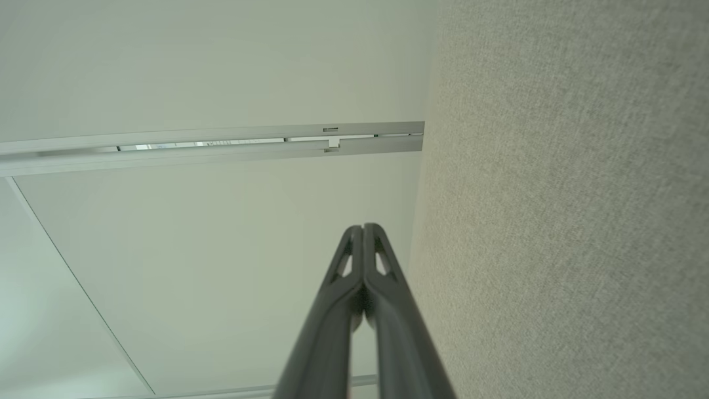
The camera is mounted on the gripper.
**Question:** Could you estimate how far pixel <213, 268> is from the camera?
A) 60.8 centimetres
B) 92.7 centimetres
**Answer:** B

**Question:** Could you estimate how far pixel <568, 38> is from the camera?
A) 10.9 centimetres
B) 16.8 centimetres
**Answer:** B

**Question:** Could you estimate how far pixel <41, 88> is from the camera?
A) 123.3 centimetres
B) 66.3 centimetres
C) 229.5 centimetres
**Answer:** B

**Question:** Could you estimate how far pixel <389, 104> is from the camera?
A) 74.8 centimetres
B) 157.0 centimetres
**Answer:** A

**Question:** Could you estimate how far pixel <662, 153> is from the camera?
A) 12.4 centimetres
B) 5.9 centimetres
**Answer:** A

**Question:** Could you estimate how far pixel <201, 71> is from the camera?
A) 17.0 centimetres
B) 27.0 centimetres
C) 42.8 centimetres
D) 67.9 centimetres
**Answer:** D

